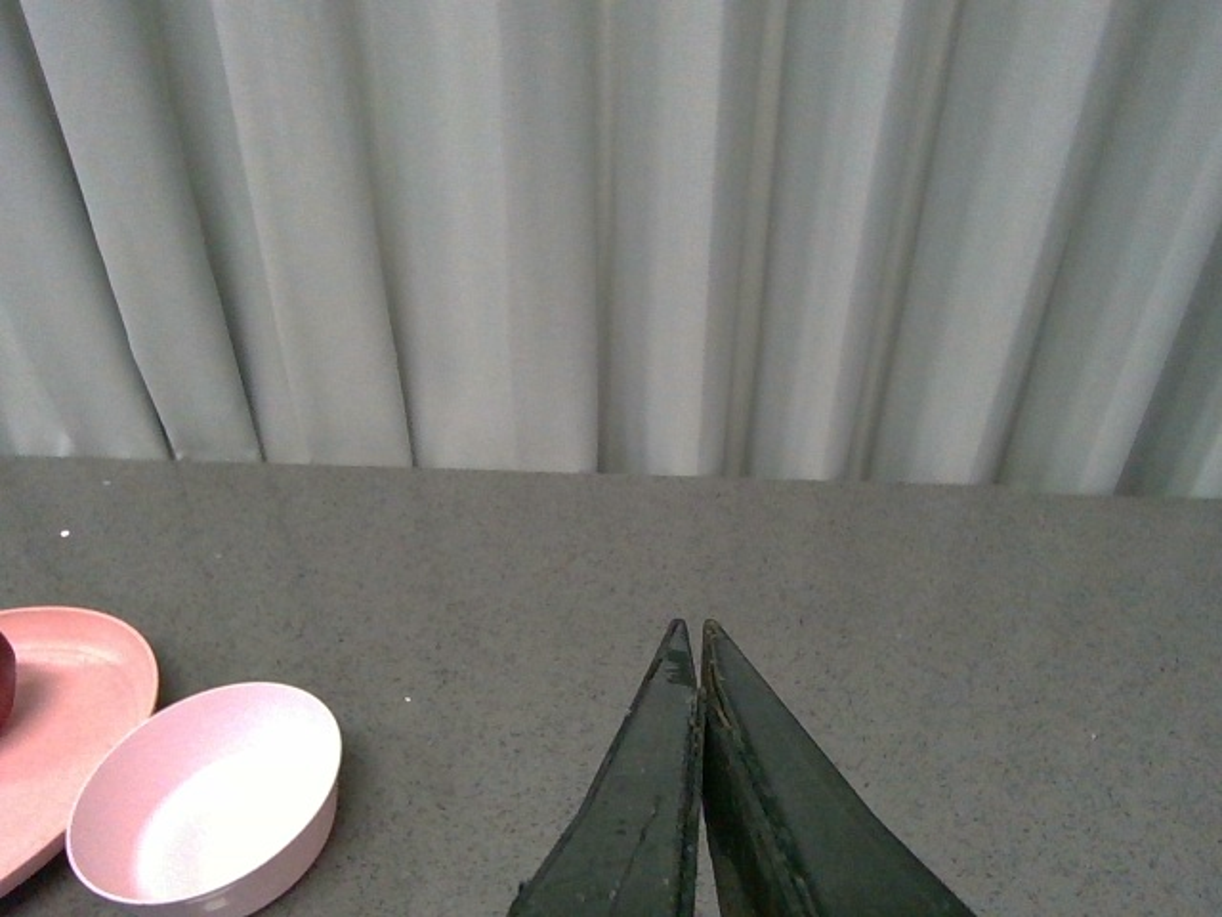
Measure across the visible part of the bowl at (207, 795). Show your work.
Actual span ≈ 11.7 cm
Edge pixels: (77, 799), (337, 799)
Apparent span = 337 - 77 = 260 px
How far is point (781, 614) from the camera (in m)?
0.539
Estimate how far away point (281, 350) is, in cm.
64.3
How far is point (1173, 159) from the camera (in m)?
0.564
